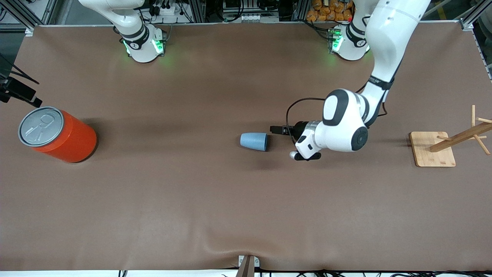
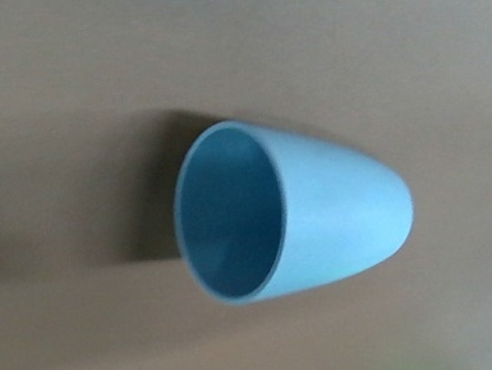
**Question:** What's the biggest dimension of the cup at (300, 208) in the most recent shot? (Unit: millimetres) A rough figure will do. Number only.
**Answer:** 117

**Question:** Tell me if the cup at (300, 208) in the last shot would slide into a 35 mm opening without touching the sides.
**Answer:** No.

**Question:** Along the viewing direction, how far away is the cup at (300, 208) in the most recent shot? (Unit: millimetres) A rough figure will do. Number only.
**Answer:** 214

